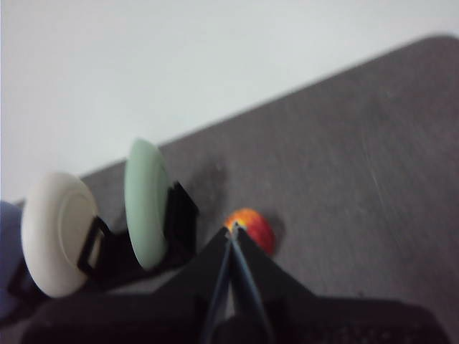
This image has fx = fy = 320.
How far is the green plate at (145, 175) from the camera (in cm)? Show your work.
Physical size ~ 17.8 cm
Edges: (147, 141), (147, 269)
Apparent size = 269 - 141 = 128 px
Depth = focal length * physical size / apparent size = 320 * 17.8 / 128 = 44.5 cm
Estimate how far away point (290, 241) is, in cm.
46.2
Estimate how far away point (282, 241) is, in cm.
46.8
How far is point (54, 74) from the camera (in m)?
0.71
